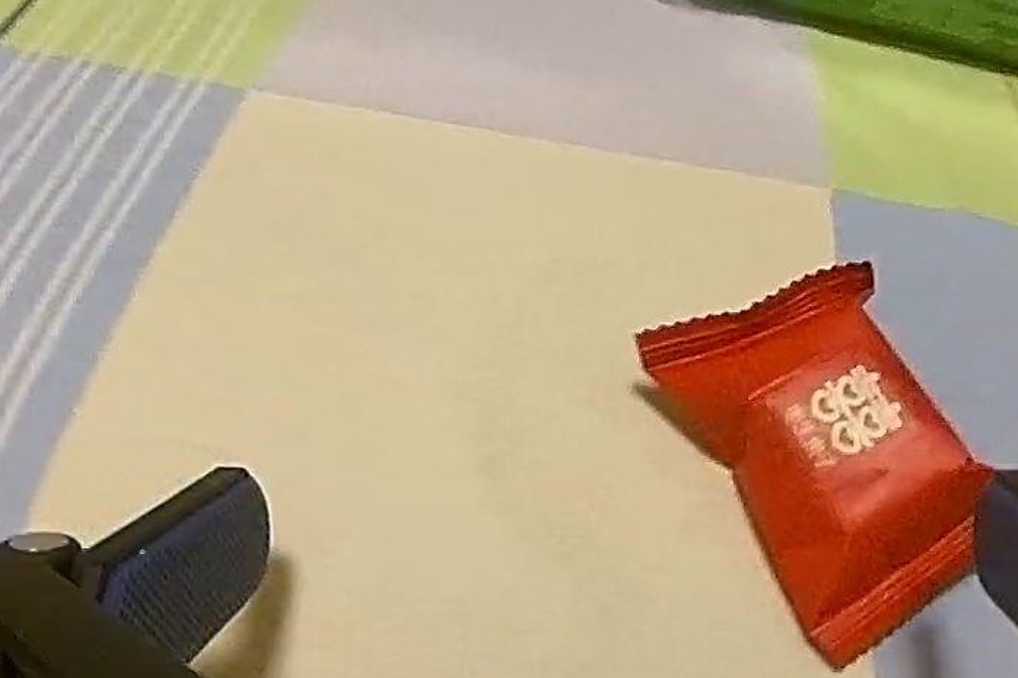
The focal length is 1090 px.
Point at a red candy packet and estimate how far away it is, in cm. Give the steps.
Location: (859, 487)
Edge pixels: (743, 499), (921, 391)
Size in pixels = sqrt((921 - 743)^2 + (499 - 391)^2) = 208 px
Physical size ≈ 3.7 cm
Depth = focal length * physical size / size in pixels = 1090 * 3.7 / 208 = 19.4 cm
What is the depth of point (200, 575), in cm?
11.8
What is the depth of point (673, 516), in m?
0.190
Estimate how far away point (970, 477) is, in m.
0.179
